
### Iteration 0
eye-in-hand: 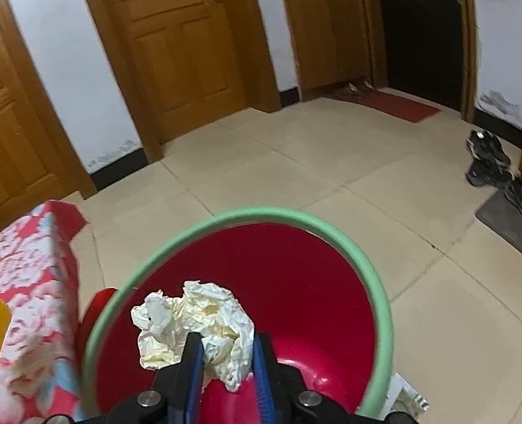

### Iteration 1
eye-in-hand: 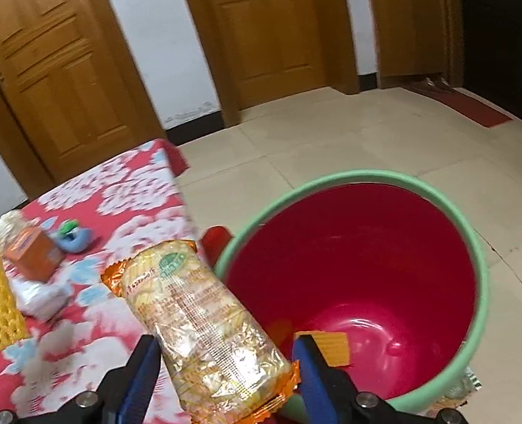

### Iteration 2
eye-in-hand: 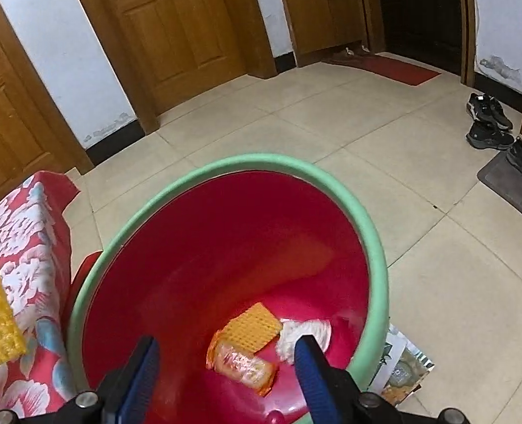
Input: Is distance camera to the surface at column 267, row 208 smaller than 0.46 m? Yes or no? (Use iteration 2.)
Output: yes
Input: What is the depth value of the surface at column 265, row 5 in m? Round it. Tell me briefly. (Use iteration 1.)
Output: Depth: 1.6 m.

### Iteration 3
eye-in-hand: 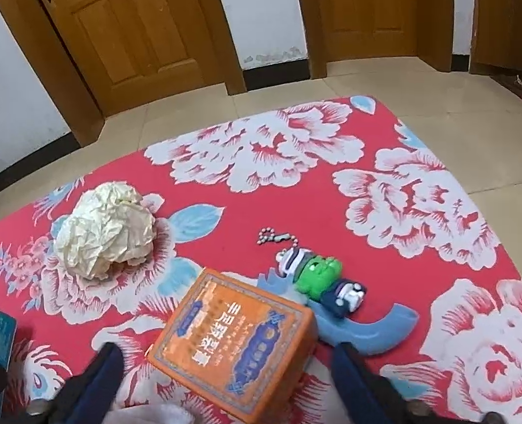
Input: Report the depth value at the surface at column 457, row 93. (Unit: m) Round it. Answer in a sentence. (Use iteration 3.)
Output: The camera is 1.3 m from the surface at column 457, row 93.
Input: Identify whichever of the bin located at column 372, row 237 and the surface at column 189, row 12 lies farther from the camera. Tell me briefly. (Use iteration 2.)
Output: The surface at column 189, row 12, I'd say.

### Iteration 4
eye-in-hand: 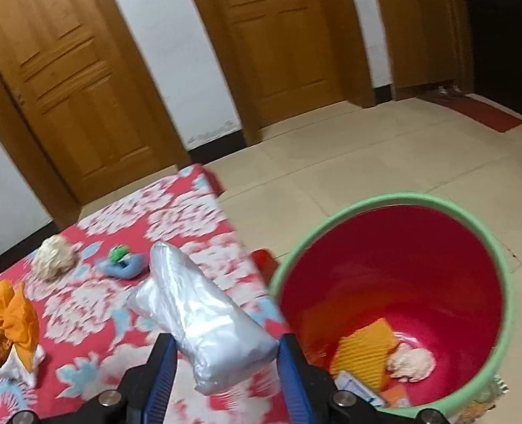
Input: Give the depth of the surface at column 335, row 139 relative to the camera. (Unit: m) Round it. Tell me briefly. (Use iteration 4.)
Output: 1.7 m or so.

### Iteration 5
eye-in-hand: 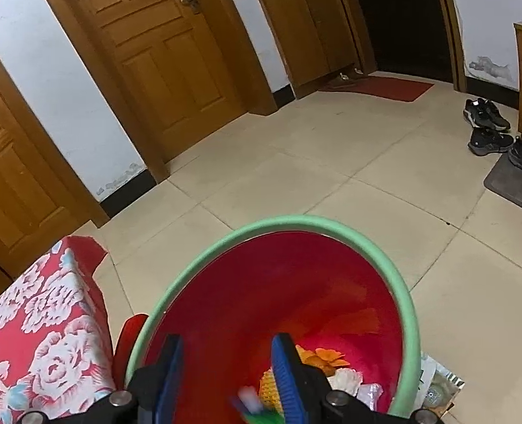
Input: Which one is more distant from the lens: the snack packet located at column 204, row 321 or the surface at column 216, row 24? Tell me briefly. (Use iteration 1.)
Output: Probably the surface at column 216, row 24.
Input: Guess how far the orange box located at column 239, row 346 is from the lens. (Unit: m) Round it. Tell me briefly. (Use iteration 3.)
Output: Approximately 0.1 m.
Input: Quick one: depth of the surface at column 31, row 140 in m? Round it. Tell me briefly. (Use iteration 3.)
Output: Roughly 1.4 m from the viewpoint.
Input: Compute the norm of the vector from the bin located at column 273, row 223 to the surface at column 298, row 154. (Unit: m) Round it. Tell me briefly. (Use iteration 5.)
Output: roughly 1.3 m
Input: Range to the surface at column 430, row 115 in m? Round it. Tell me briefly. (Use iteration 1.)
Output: Roughly 1.6 m.
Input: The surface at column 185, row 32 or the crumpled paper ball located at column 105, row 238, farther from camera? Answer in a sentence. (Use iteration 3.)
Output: The surface at column 185, row 32 lies farther out.
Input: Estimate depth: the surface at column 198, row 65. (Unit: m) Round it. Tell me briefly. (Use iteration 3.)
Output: 1.6 m from the camera.
